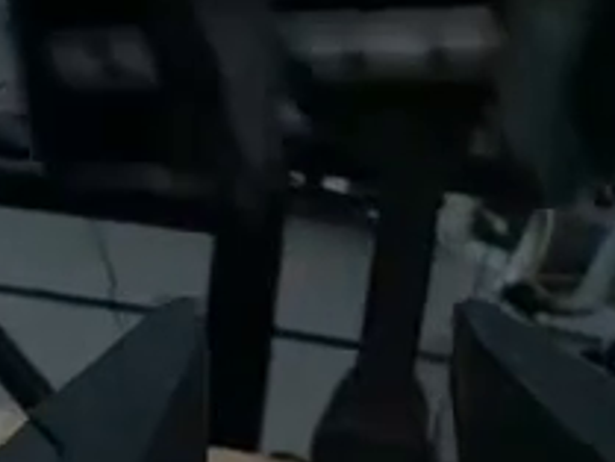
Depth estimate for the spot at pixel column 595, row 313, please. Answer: About 256.7 cm from the camera.
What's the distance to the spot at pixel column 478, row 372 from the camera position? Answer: Roughly 9.4 cm.
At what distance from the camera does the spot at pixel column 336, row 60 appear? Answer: 21.9 cm or so.
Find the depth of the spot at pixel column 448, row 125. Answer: 22.7 cm.
